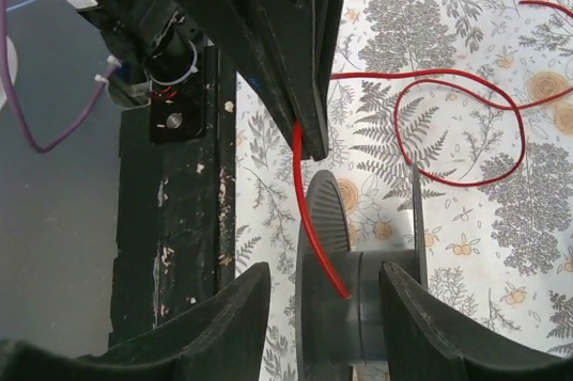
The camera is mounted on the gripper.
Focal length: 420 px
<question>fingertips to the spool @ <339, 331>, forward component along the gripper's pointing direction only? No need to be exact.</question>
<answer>Around 3 centimeters.</answer>
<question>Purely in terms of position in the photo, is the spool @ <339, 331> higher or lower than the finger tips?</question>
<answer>Lower.</answer>
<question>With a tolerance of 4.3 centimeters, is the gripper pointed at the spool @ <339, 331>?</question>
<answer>No.</answer>
